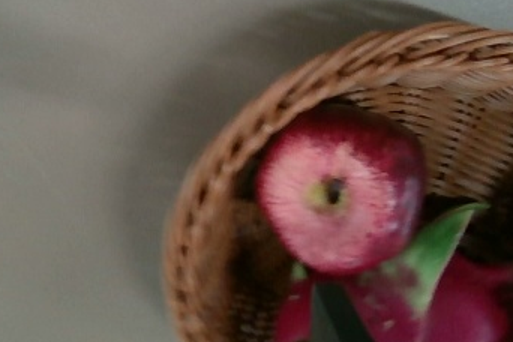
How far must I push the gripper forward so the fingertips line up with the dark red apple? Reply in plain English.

To be level with the dark red apple, the gripper must still advance 0.078m.

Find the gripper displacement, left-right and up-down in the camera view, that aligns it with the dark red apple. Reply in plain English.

Relative to where the gripper currently aims, the dark red apple lies 0.079m to the right and 0.021m up.

